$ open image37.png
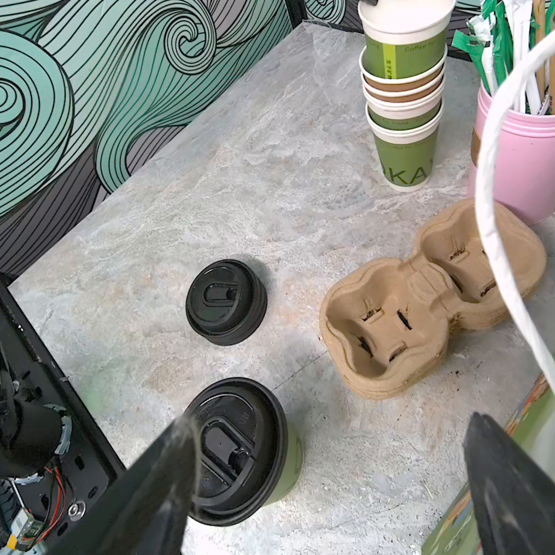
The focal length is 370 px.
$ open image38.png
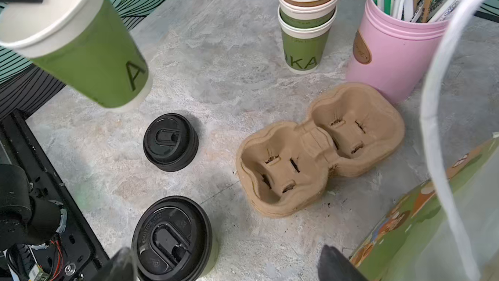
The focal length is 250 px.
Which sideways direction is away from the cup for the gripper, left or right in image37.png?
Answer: Left.
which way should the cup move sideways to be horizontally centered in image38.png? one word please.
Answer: Right.
